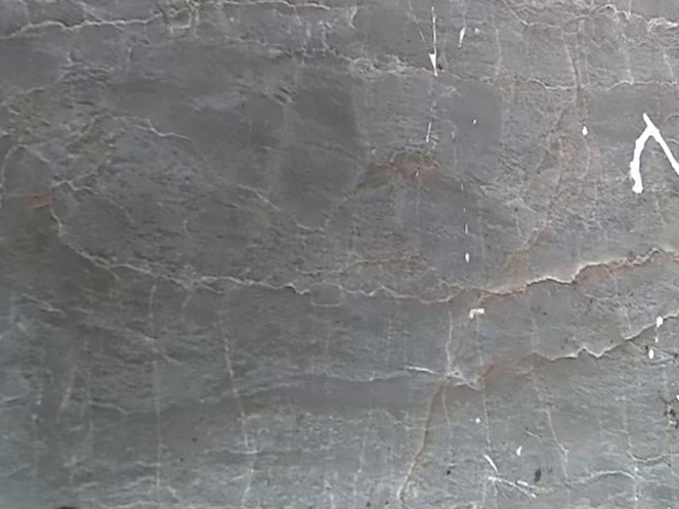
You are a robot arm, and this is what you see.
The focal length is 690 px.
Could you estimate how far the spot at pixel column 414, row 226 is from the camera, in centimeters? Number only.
19.0
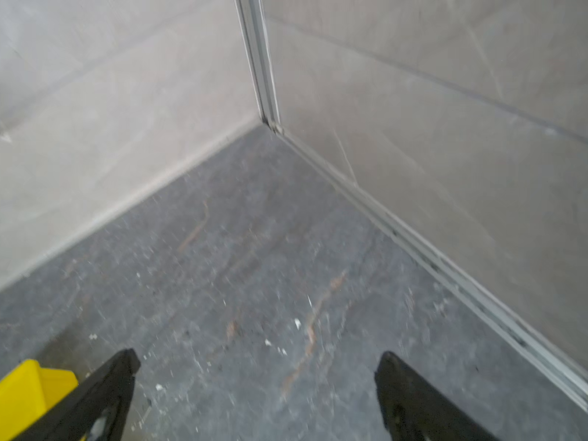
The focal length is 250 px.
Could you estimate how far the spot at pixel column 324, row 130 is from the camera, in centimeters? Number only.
47.0
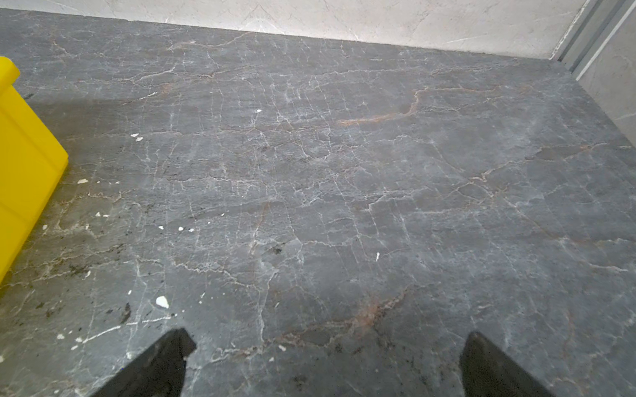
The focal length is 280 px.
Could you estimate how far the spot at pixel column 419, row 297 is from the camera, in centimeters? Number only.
17.6
